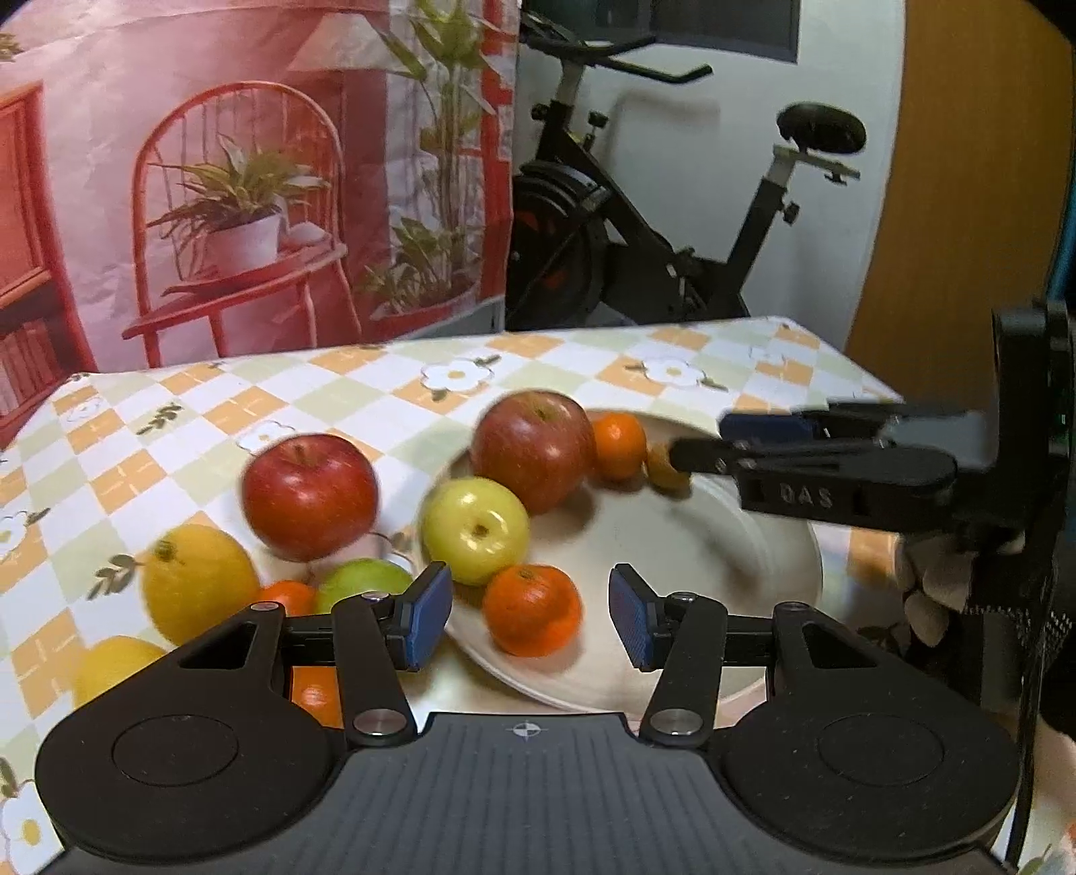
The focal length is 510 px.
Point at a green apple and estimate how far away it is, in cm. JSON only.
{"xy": [476, 527], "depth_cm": 20.5}
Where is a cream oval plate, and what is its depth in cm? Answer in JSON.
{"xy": [697, 542], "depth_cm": 25.1}
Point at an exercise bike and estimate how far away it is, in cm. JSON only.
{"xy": [565, 265], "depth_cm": 129.5}
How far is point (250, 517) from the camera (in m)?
0.203
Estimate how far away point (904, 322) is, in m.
0.622
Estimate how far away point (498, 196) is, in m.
1.145
